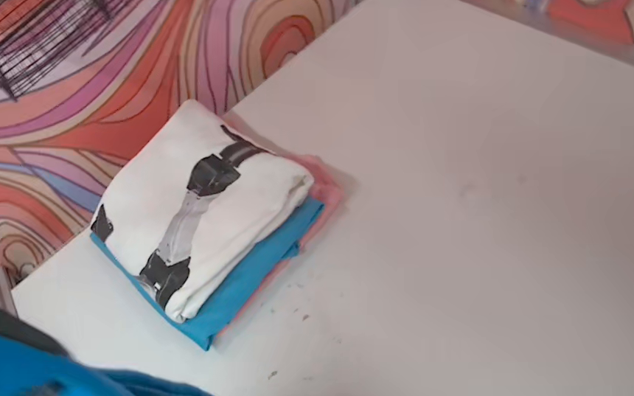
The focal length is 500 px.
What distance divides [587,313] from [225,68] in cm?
50.5

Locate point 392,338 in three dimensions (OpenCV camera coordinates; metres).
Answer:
(0.062, 0.123, 0.499)

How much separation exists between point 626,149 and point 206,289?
16.11 inches

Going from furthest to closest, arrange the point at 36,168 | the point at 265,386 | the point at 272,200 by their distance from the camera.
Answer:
the point at 36,168 > the point at 272,200 > the point at 265,386

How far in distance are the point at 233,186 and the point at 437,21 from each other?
0.349 m

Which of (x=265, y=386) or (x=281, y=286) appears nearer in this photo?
(x=265, y=386)

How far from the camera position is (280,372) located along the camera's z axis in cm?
49.3

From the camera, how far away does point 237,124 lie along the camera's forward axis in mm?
698

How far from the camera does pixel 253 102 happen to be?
2.351 ft

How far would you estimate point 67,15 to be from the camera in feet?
1.754

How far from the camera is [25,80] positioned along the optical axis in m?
0.539

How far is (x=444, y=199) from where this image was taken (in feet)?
1.886

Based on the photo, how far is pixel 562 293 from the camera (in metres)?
0.503

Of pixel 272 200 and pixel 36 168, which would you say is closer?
pixel 272 200

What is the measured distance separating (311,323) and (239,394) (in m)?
0.098

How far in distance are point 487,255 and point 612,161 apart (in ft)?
0.457

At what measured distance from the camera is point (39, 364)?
0.102 metres

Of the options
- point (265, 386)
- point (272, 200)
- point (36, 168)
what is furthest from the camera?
point (36, 168)

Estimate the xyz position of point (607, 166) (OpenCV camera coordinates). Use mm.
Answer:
(250, -26, 567)

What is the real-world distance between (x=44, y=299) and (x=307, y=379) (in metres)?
0.363

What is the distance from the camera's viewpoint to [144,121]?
69.1 cm

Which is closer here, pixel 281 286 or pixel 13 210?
pixel 281 286

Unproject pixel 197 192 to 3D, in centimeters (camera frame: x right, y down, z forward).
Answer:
(-14.3, -0.6, 57.8)
